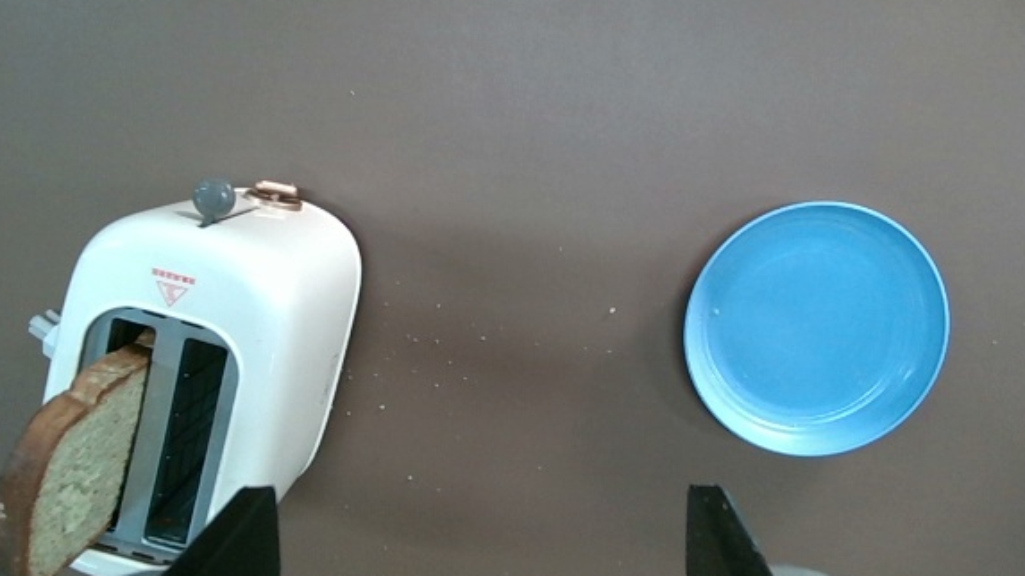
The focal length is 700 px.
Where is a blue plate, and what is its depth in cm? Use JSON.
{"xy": [818, 321], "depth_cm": 53.8}
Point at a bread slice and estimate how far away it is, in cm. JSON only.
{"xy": [63, 476], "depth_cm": 33.4}
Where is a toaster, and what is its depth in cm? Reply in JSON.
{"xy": [242, 276], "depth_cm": 37.2}
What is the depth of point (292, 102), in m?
0.520
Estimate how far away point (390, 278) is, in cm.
53.9
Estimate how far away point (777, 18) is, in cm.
51.2
